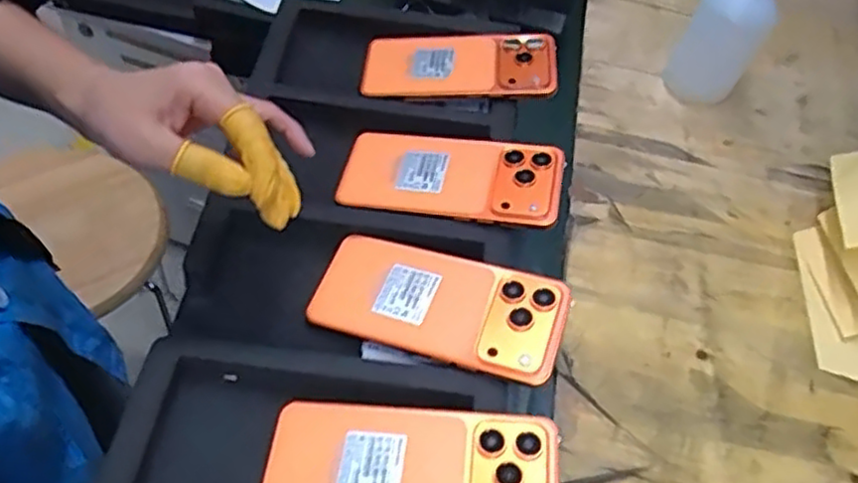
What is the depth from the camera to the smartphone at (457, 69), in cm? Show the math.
Edges: (362, 68), (557, 64)
True span across the view ≈ 17.3 cm
Span in pixels = √((557 − 362)² + (68 − 64)²) = 195 px
Focal length ≈ 690 px
Depth = focal length × true span ÷ span in pixels = 690 × 17.3 ÷ 195 = 61.2 cm
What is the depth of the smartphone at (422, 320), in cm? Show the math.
Edges: (321, 278), (561, 341)
True span across the view ≈ 16.2 cm
Span in pixels = √((561 − 321)² + (341 − 278)²) = 248 px
Depth = focal length × true span ÷ span in pixels = 690 × 16.2 ÷ 248 = 45.1 cm
